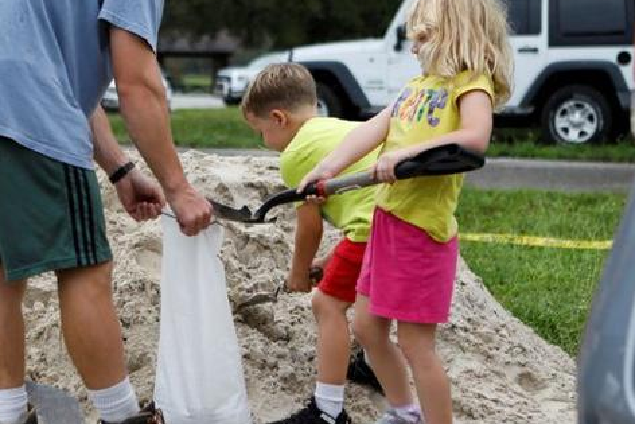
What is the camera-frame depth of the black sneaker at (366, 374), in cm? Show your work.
Edge pixels: (356, 348), (380, 394)
True size across the view ≈ 18.1 cm
Size in pixels = sqrt((380 - 356)^2 + (394 - 348)^2) = 52 px
Focal length ≈ 1330 px
Distance from the camera = focal length * true size / size in pixels = 1330 * 18.1 / 52 = 462.9 cm
